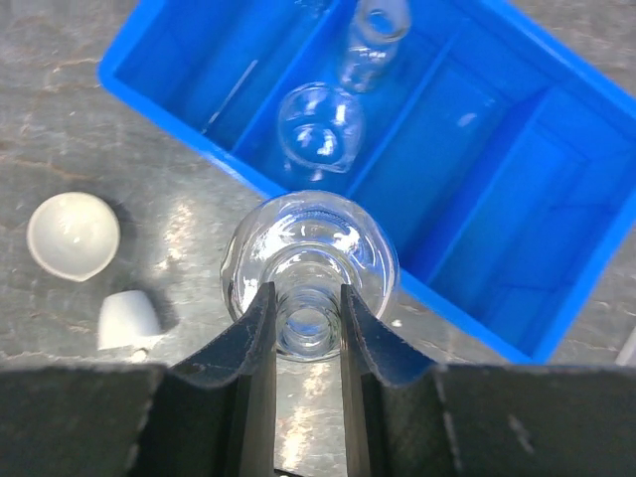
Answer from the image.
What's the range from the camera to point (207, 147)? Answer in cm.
About 23.6 centimetres from the camera.
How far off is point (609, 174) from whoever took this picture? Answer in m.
0.297 metres, roughly.
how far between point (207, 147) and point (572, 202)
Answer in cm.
The distance is about 29.1 centimetres.
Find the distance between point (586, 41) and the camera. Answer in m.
The depth is 0.352 metres.
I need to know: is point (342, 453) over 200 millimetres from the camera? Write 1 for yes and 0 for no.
1
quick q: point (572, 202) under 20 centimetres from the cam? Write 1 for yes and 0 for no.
0
